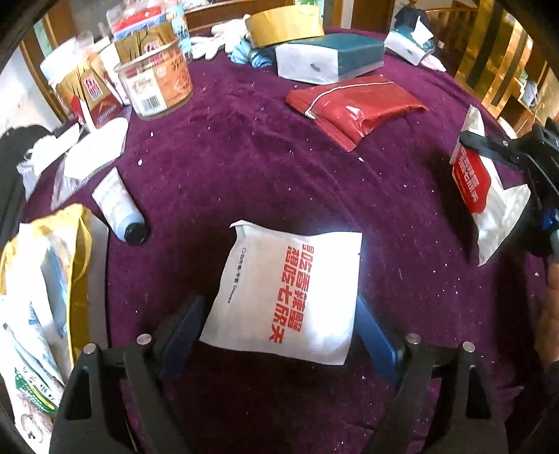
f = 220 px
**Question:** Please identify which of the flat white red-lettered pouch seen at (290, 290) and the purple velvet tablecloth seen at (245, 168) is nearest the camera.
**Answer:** flat white red-lettered pouch

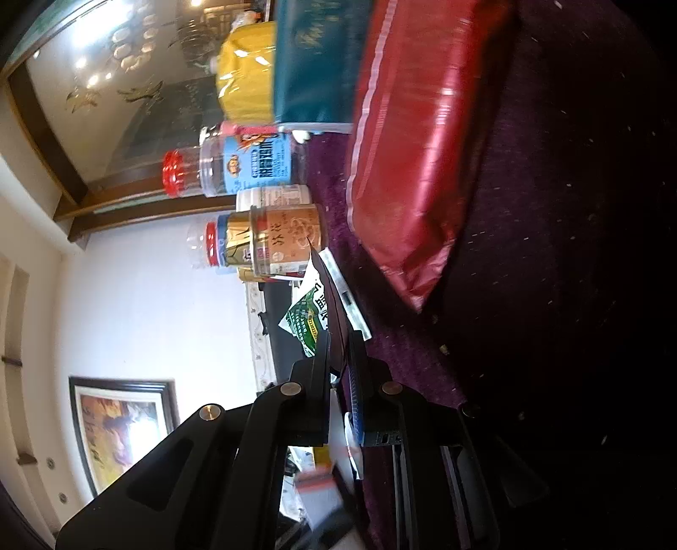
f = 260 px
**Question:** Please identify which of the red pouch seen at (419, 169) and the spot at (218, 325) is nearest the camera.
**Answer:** red pouch seen at (419, 169)

